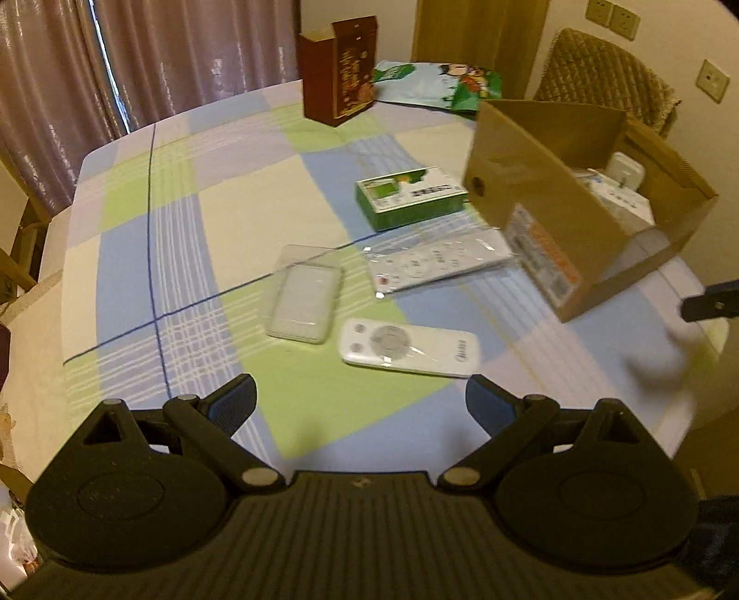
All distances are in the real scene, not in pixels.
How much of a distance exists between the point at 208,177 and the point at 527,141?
15.06 inches

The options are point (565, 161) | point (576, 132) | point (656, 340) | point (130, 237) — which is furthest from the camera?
point (565, 161)

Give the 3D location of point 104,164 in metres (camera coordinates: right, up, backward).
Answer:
(-0.443, 0.223, -0.437)

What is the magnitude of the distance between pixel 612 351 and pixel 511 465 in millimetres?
309

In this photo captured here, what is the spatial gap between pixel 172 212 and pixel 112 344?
18.0 cm

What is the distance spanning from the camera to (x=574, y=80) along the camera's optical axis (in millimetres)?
697

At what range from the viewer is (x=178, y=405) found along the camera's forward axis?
0.277 feet

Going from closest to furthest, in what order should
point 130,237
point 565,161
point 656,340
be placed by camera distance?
point 656,340, point 130,237, point 565,161

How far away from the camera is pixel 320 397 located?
0.258 metres

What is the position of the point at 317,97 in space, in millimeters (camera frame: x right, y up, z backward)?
(-67, 296, -453)

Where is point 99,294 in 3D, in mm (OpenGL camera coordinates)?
(-289, 0, -300)

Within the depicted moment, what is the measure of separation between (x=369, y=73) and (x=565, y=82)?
2.249 feet

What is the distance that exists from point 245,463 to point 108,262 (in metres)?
0.384

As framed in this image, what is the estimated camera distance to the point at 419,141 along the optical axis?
1.533 ft

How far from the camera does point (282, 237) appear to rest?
1.154 feet

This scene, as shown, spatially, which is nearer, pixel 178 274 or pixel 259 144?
pixel 178 274

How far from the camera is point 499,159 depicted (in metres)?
0.313

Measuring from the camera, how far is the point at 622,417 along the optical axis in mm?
67

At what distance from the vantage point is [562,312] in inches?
11.58

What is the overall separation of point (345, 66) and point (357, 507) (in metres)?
0.510

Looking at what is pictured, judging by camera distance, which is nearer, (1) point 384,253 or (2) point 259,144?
(1) point 384,253

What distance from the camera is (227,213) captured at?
370 millimetres

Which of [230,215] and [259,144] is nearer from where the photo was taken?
[230,215]
